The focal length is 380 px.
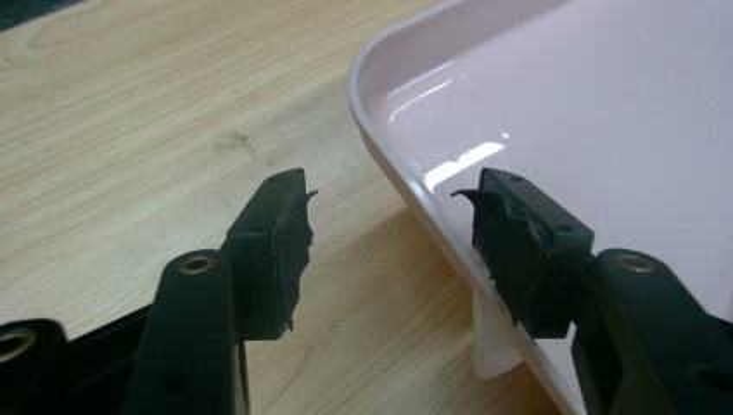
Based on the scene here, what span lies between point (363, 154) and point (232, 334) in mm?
166

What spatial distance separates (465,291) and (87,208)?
202 millimetres

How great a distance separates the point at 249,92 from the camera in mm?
218

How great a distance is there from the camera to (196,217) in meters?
0.196

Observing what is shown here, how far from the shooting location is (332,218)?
204mm

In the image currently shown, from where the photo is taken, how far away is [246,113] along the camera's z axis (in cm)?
21.5

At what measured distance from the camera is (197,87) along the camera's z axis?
0.216 metres

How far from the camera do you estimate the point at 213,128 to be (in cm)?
21.0

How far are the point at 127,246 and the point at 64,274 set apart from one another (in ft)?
0.100

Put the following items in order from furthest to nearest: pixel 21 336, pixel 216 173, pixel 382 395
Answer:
pixel 216 173
pixel 382 395
pixel 21 336

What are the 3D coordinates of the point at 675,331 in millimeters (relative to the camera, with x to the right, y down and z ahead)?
(45, 18, 53)

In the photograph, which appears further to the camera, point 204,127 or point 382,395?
point 204,127

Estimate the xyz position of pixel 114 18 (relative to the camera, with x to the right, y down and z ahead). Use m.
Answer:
(-0.150, -0.113, 0.223)

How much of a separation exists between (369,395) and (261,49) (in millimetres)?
204

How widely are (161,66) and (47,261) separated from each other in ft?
0.395

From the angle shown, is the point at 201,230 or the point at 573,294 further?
the point at 201,230

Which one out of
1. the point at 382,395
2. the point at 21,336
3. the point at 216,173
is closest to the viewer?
the point at 21,336

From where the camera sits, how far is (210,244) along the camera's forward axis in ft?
0.633

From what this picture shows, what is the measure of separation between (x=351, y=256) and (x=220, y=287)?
13.3 centimetres

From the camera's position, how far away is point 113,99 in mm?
209

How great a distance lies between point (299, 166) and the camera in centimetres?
20.9

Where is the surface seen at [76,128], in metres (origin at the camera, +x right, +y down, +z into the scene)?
(-0.157, -0.042, 0.202)

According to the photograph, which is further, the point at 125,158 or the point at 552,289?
the point at 125,158
